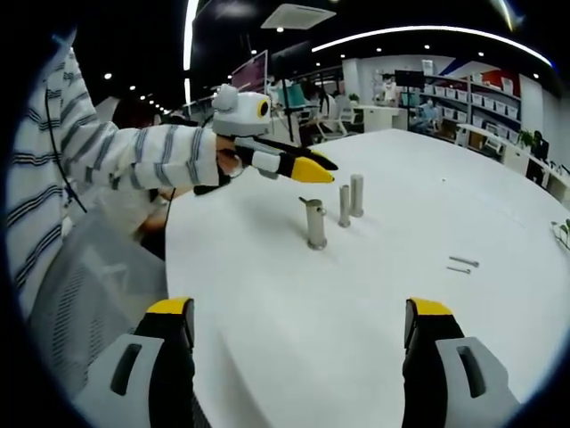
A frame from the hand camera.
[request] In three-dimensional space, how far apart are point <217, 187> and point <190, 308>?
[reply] 43.6 cm
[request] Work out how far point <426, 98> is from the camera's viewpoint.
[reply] 302.2 cm
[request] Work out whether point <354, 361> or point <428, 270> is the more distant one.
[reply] Point <428, 270>
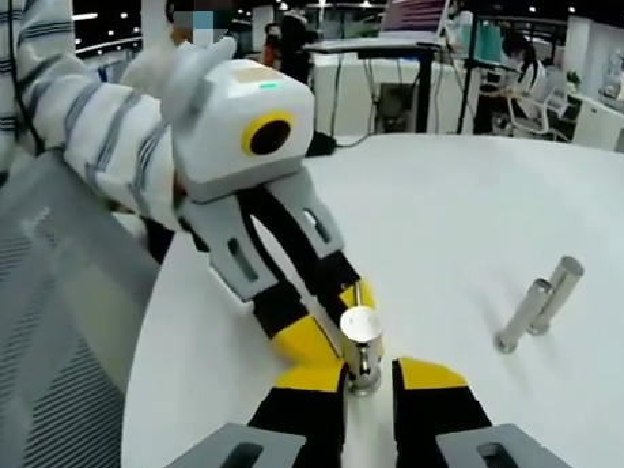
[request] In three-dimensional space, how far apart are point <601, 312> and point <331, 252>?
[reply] 24.8 cm
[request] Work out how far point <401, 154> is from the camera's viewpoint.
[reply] 41.2 cm
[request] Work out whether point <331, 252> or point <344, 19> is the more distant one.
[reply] Point <344, 19>
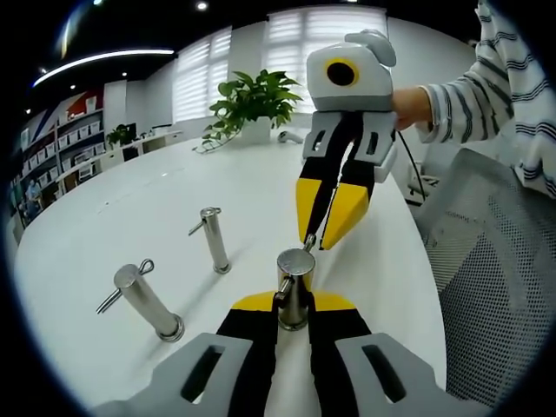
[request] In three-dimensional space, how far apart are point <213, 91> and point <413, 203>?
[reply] 350.8 cm
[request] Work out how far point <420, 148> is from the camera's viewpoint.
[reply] 176.3 cm
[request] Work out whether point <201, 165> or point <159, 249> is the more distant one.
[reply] Point <201, 165>
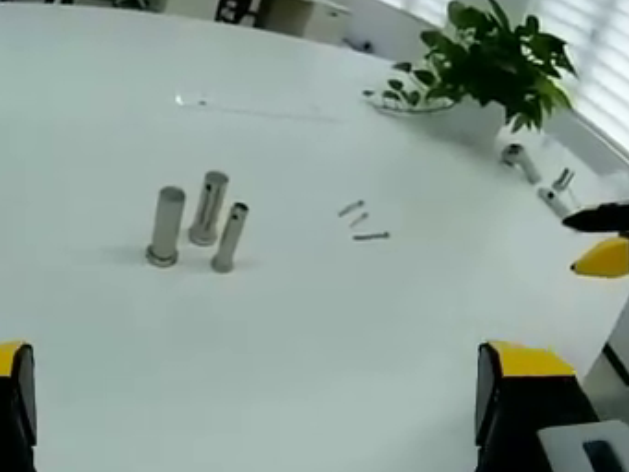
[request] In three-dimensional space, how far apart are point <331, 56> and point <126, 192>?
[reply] 92.2 cm
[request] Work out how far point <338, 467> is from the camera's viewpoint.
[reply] 22.7 cm
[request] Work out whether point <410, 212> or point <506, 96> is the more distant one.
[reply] Point <506, 96>
